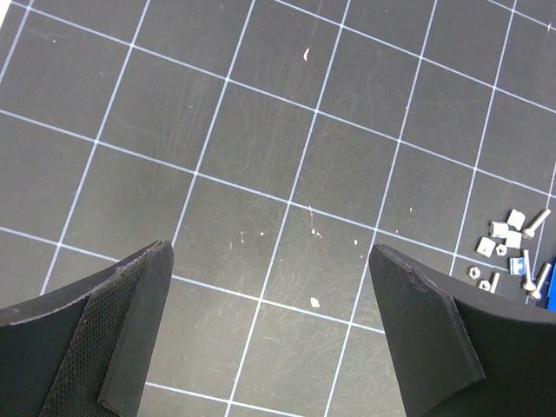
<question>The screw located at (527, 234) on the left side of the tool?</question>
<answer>No.</answer>
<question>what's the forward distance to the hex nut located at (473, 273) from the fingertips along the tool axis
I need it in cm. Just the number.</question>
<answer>11.5</answer>
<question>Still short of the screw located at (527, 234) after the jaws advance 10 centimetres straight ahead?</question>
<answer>Yes.</answer>
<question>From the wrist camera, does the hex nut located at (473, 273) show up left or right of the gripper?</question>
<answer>right</answer>
